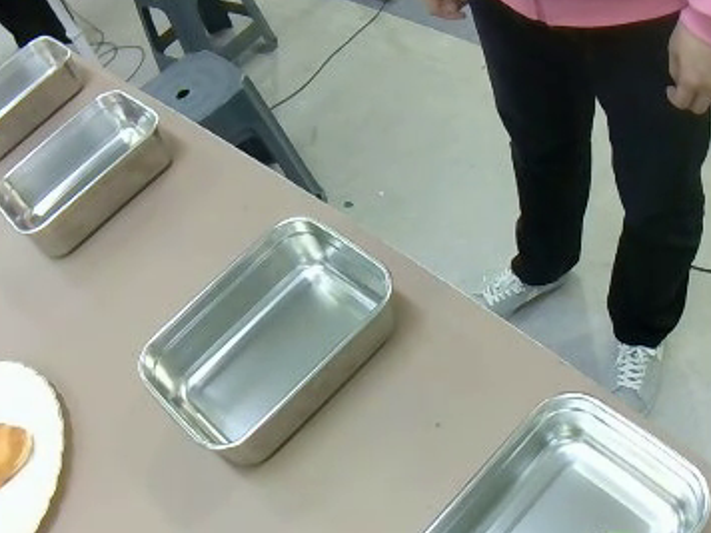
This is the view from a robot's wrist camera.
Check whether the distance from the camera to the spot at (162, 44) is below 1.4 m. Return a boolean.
false
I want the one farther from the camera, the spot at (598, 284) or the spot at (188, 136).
the spot at (598, 284)
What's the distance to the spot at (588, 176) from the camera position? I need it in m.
~1.33 m
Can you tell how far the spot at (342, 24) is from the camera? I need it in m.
~2.43 m
